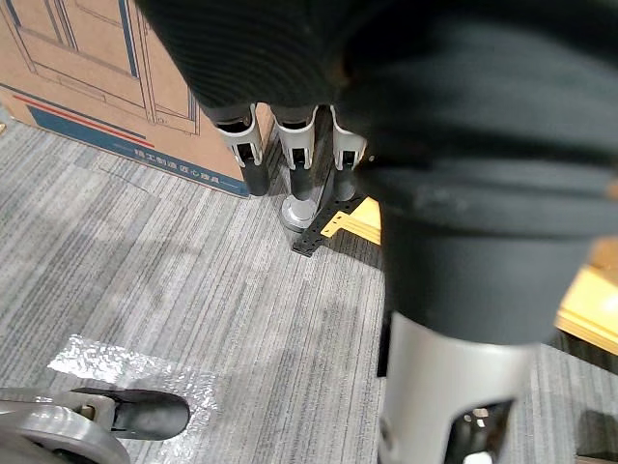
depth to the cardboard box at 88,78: 41.6 centimetres
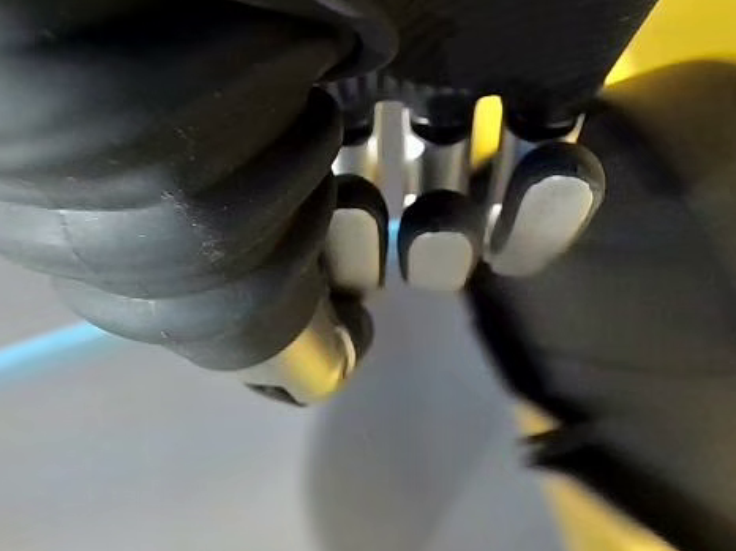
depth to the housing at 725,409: 14.1 centimetres
